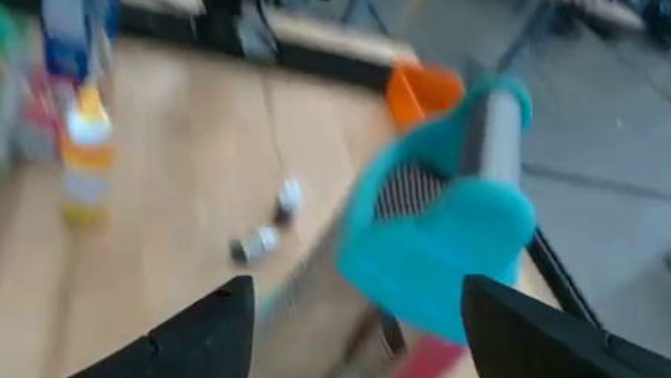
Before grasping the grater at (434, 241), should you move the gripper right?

Yes

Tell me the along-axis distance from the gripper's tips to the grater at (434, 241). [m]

0.065 meters

